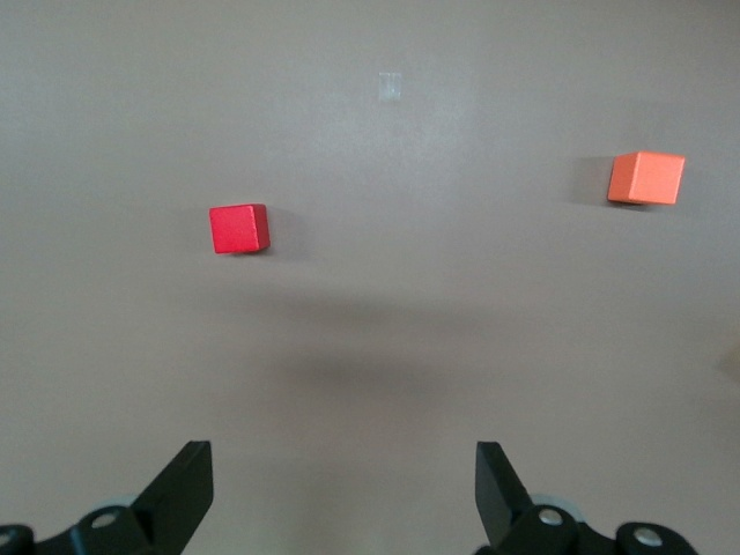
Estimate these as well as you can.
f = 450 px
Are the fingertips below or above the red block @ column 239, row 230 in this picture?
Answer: Below.
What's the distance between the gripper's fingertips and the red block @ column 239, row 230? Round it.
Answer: About 36 cm.
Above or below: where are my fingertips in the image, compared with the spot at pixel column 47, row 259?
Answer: Below.
